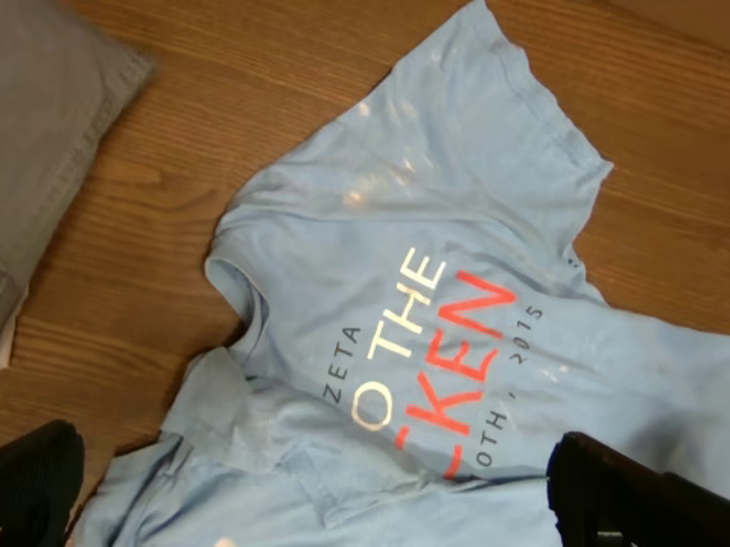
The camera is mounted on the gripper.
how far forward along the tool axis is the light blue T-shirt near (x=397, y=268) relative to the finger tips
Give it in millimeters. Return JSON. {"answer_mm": 274}
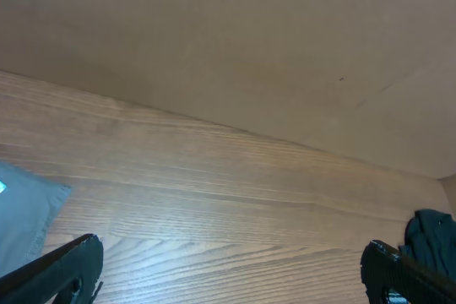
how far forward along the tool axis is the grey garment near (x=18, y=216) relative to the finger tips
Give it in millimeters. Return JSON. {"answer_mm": 185}
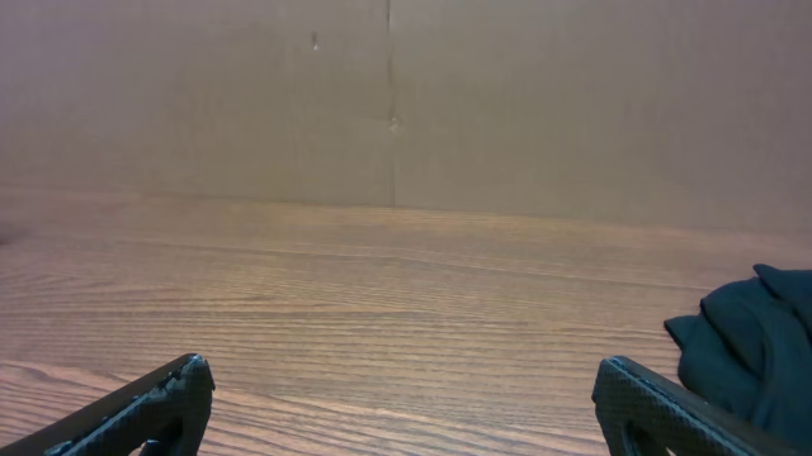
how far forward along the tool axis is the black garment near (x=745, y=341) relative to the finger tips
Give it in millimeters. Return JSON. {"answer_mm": 193}
